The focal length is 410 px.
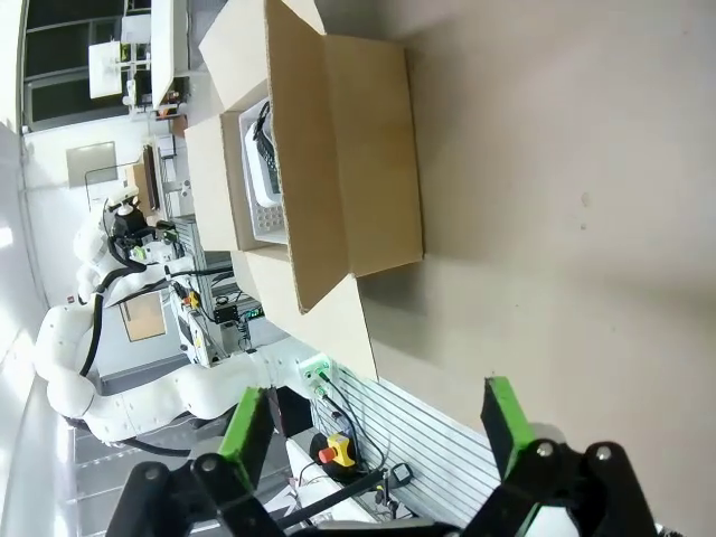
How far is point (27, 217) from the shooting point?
4.482 m

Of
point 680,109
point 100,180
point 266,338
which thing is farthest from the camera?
point 100,180

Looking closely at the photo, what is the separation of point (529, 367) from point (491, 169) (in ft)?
0.640

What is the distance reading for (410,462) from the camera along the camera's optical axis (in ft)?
2.746

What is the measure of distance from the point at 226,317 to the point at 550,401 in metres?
2.408

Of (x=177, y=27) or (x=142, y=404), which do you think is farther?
(x=177, y=27)

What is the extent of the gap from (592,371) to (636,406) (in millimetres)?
52

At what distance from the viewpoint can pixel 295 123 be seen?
296 mm

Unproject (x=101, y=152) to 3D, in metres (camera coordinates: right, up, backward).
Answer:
(-3.894, 1.847, -4.963)

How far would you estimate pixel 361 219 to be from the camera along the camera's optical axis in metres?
0.398

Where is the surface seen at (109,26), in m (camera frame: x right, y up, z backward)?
(-3.974, 3.919, -4.577)

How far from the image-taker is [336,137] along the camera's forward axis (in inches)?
14.50

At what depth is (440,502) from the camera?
76.8cm

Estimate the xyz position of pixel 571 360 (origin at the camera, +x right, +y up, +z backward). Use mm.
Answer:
(188, -76, -330)

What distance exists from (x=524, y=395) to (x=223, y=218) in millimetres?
550

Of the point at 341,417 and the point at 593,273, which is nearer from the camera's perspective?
the point at 593,273

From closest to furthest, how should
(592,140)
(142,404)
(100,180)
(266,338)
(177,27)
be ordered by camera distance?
(592,140) → (142,404) → (177,27) → (266,338) → (100,180)

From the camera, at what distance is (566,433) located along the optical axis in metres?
0.345

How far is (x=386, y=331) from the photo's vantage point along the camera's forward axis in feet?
1.834

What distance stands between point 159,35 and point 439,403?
2.067 m

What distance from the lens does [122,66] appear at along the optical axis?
402.1 centimetres

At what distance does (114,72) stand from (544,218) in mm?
5537

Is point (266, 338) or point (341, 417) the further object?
point (266, 338)
